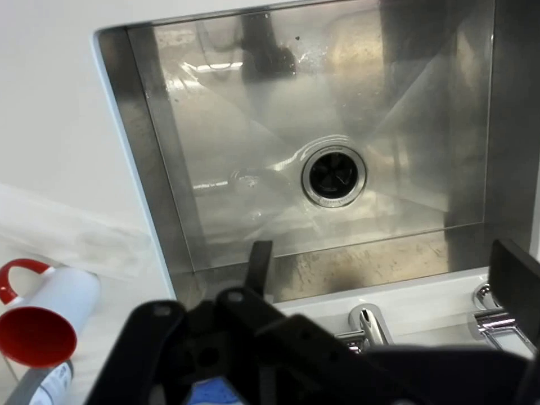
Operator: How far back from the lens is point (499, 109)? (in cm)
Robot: From the viewpoint of this photo, point (499, 109) is 67.3 centimetres away.
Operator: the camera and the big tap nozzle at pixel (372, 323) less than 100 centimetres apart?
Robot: Yep
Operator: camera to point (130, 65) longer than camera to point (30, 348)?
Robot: Yep
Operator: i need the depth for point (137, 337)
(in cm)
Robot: In this image, the depth of point (137, 337) is roughly 10.1 centimetres.
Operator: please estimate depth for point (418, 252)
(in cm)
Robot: Point (418, 252) has a depth from the camera of 74.8 centimetres.
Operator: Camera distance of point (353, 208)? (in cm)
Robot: The camera sees point (353, 208) at a depth of 77.3 centimetres.
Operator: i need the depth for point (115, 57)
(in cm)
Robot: The distance between the lens and point (115, 57) is 54.6 centimetres.
